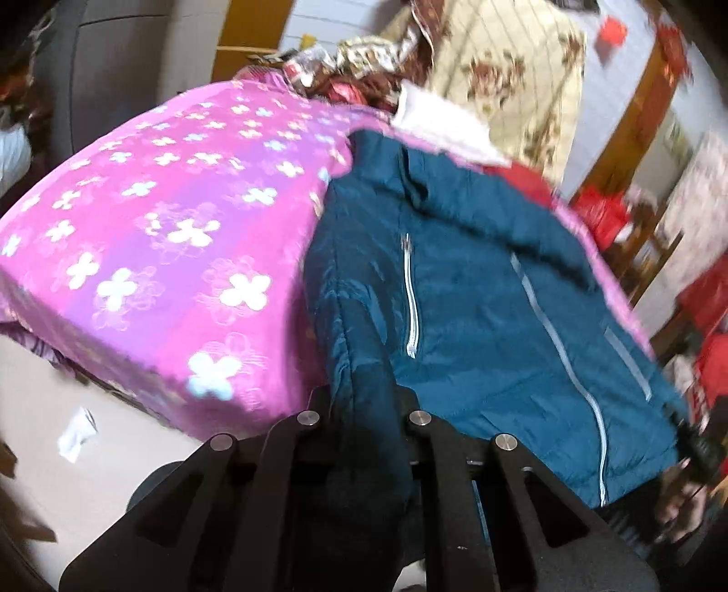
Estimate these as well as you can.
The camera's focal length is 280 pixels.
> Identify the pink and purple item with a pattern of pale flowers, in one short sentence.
It is a floral sheet or cover spread over the bed.
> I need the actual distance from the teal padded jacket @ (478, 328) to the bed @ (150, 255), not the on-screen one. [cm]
28.6 centimeters.
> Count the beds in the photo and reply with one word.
One
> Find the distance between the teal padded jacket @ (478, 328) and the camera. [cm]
22.5 centimeters.
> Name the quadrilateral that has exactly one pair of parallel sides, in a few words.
A trapezoid (or trapezium)
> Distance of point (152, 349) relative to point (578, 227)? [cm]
125.6 centimeters.
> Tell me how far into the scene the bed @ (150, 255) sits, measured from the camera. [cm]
18.5 centimeters.
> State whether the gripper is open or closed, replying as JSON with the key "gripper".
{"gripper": "closed"}
